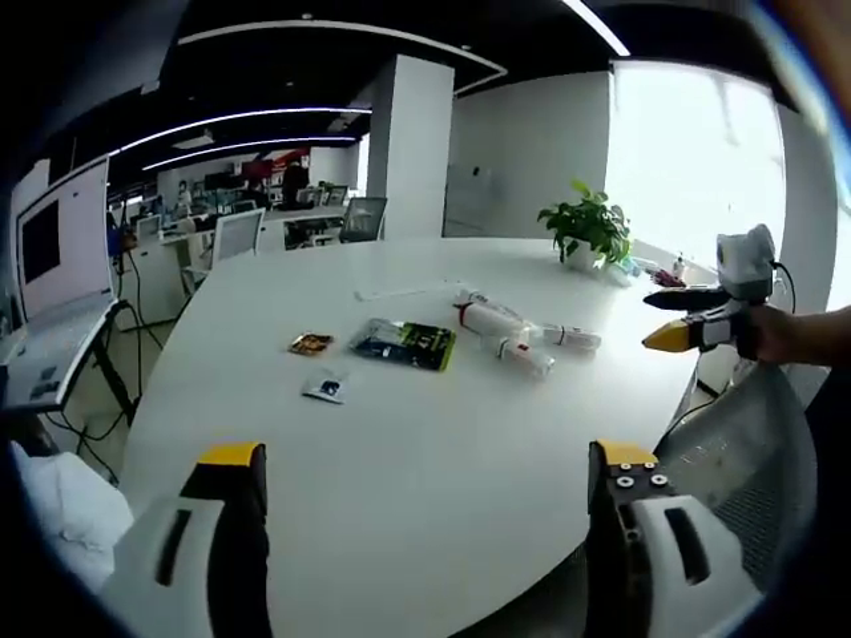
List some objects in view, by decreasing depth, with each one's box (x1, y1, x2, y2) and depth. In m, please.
- gray mesh chair: [326, 186, 348, 206]; 3.509 m
- black office chair: [304, 187, 324, 207]; 3.268 m
- gray mesh chair: [339, 197, 387, 243]; 2.153 m
- gray mesh chair: [183, 209, 265, 294]; 1.375 m
- green potted plant: [537, 179, 630, 271]; 0.913 m
- small white packet: [540, 323, 601, 351]; 0.480 m
- black green package: [350, 319, 456, 371]; 0.440 m
- small white packet: [302, 368, 347, 404]; 0.344 m

